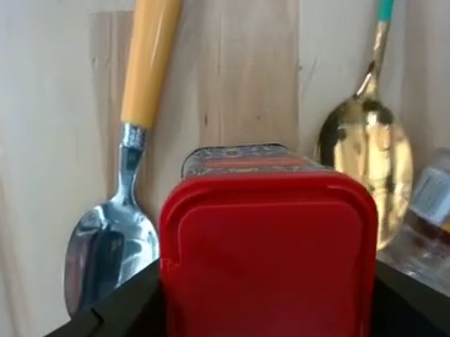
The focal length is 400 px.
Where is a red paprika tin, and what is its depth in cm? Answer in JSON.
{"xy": [270, 218], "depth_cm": 7.9}
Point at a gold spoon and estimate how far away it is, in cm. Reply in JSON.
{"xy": [362, 140], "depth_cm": 15.5}
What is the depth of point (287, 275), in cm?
8.2
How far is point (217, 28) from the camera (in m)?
0.163
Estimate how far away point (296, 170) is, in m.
0.084
